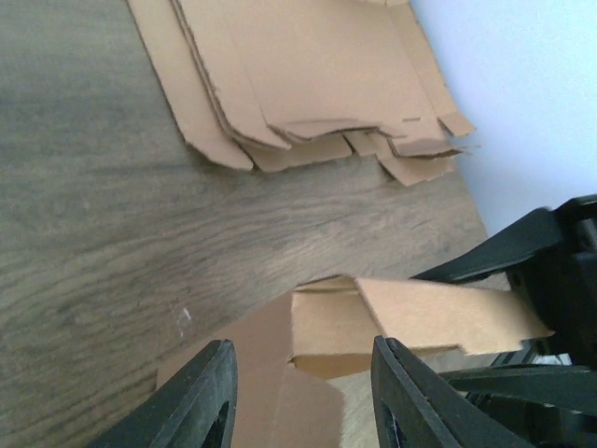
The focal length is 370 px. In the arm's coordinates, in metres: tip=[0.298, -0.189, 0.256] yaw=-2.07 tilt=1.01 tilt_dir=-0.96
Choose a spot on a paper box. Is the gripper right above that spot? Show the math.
Paper box: at (312, 336)
Where the gripper would land: (117, 382)
Gap right in the image ≈ 0.029 m
Gap up in the image ≈ 0.012 m
Image right, in the arm's axes = (cos(yaw), sin(yaw)) = (cos(-2.07), sin(-2.07)) = (-0.479, -0.878)
Image up, in the arm's axes = (-sin(yaw), cos(yaw)) = (0.878, -0.479)
Move = gap right × image right + gap up × image up = 0.029 × (-0.479, -0.878) + 0.012 × (0.878, -0.479) = (-0.003, -0.031) m
Target = tip + move = (0.298, -0.189) + (-0.003, -0.031) = (0.295, -0.220) m
Length of the move = √((-0.003)² + (-0.031)²) = 0.031 m
Lined up (within 0.02 m)? 0.031 ≥ 0.02, so no
